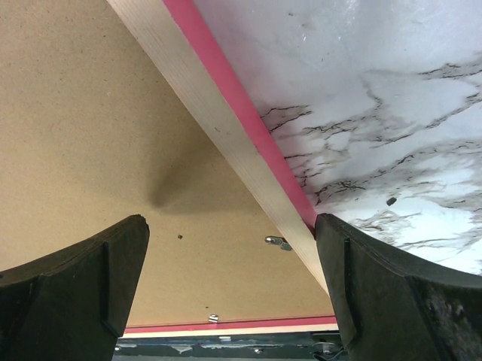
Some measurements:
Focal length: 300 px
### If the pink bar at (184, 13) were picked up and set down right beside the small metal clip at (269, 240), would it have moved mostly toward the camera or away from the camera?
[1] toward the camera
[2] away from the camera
2

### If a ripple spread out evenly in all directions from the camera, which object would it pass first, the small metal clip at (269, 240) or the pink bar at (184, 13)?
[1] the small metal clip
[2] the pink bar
2

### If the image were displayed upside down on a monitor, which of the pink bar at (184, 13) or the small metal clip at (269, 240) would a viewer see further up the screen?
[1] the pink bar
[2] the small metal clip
2

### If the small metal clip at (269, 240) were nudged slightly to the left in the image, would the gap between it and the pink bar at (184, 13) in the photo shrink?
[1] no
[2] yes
2

